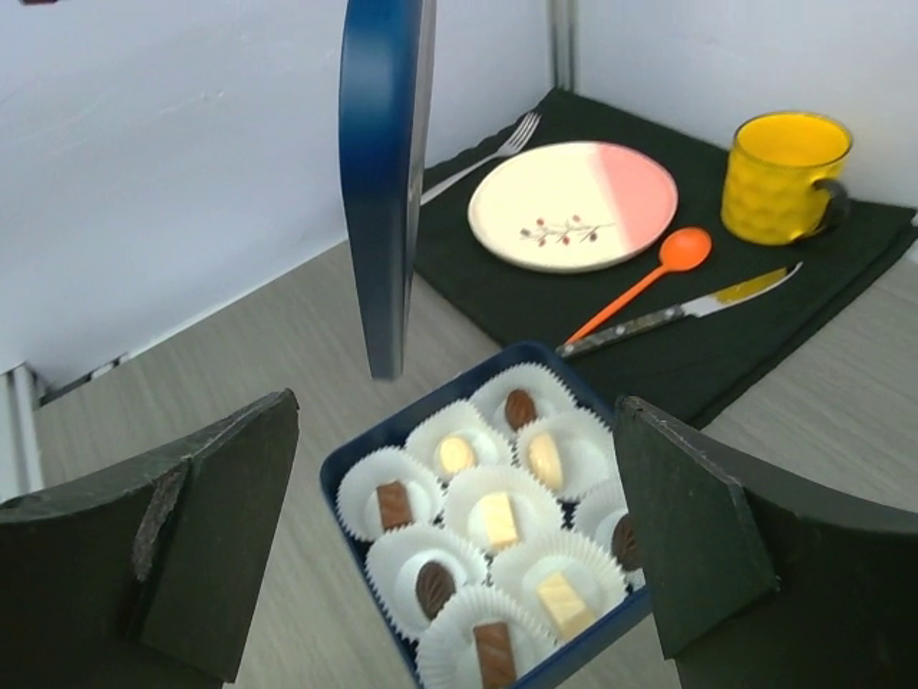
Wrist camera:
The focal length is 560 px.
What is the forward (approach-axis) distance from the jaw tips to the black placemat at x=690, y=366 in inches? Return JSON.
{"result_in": 7.1}

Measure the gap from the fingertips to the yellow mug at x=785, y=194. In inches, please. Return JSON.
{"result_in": 17.1}

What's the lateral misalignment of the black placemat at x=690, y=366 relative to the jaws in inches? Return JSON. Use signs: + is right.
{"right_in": 7.0}

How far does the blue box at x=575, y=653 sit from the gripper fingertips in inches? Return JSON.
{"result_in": 8.1}

